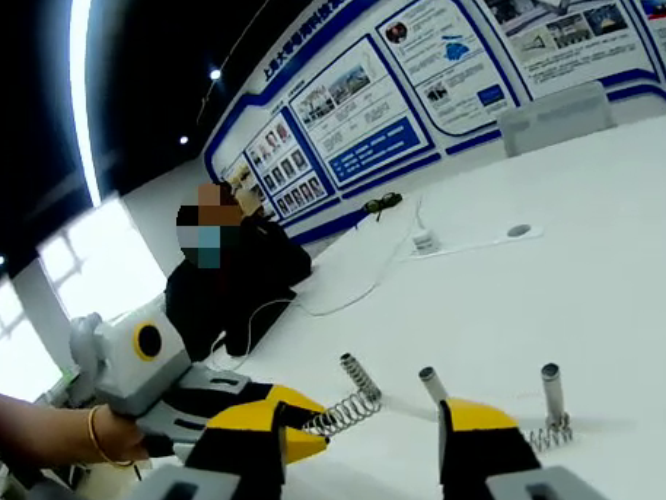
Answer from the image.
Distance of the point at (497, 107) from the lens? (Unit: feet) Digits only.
5.6
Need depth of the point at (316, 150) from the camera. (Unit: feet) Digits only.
9.9
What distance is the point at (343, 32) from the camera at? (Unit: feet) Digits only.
6.9
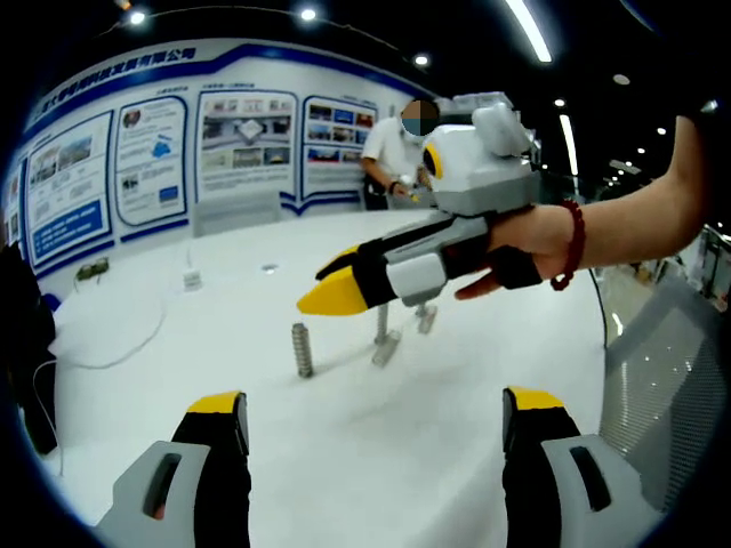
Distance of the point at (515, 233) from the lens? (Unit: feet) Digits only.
0.5
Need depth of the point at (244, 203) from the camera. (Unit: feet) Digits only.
3.2
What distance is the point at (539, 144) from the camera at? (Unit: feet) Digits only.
8.7
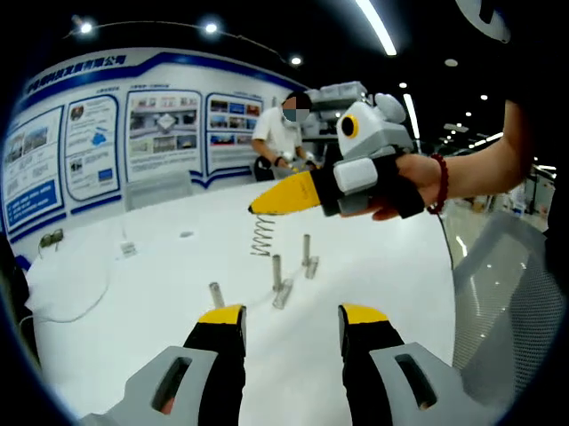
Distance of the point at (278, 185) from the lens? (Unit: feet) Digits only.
0.4
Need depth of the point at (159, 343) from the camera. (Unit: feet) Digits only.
0.5
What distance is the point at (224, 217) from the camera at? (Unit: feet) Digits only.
2.0
